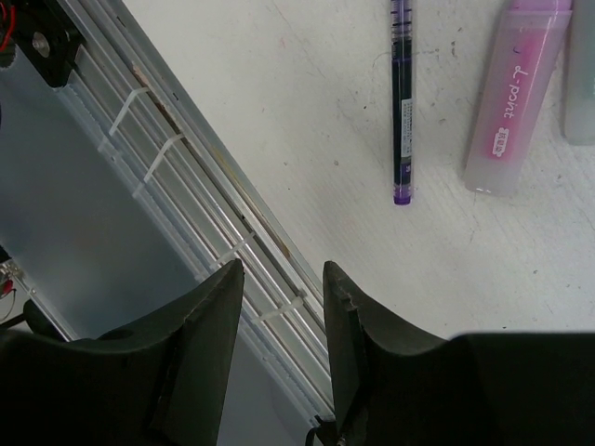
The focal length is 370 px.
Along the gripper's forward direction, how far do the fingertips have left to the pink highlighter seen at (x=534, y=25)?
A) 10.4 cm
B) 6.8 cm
B) 6.8 cm
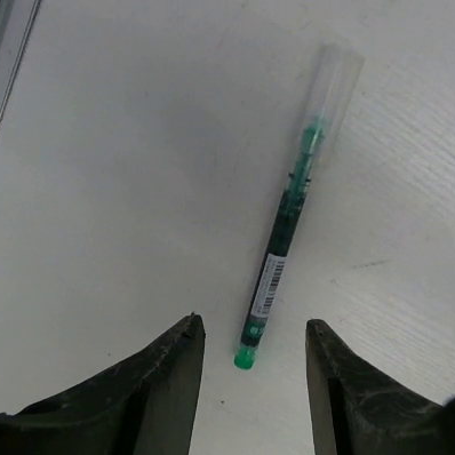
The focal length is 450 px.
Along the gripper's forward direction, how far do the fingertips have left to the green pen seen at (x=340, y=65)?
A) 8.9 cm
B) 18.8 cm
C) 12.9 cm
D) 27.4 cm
A) 8.9 cm
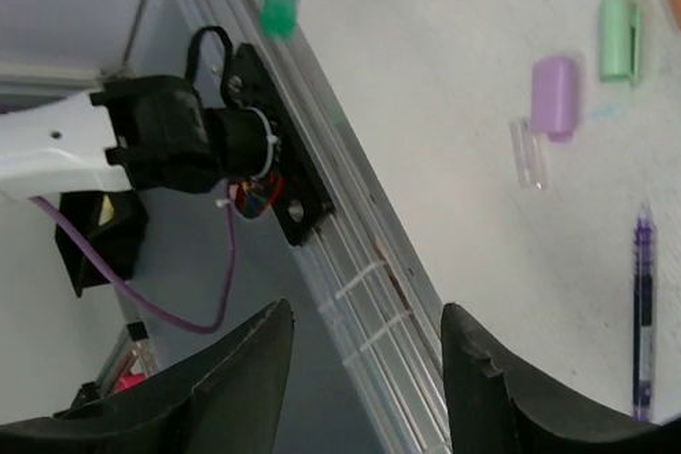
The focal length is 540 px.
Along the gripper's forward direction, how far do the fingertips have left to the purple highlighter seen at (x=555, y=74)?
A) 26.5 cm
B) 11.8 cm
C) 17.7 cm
C) 17.7 cm
